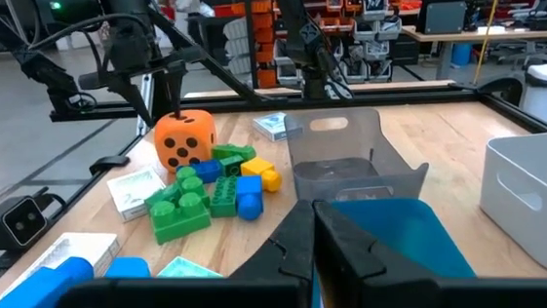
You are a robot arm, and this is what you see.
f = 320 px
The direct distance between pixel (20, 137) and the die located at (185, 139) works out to 3292 millimeters.
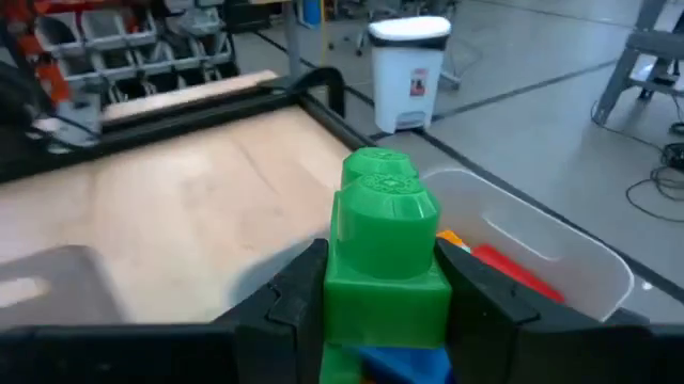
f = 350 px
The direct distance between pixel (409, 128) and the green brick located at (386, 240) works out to 2128 millimeters.
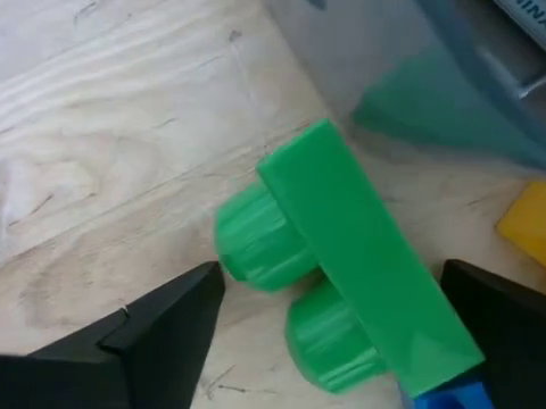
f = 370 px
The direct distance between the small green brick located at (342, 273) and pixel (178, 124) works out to 65 millimeters.
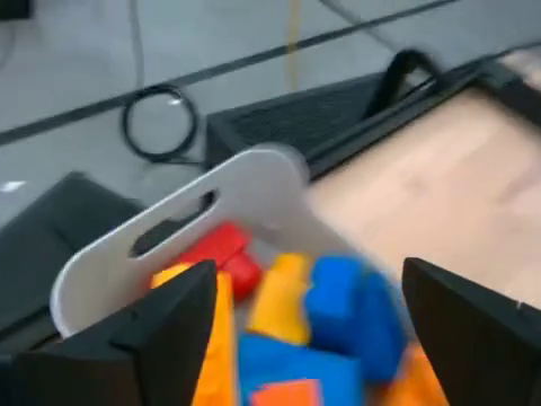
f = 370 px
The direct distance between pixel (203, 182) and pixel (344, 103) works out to 745 millimeters.
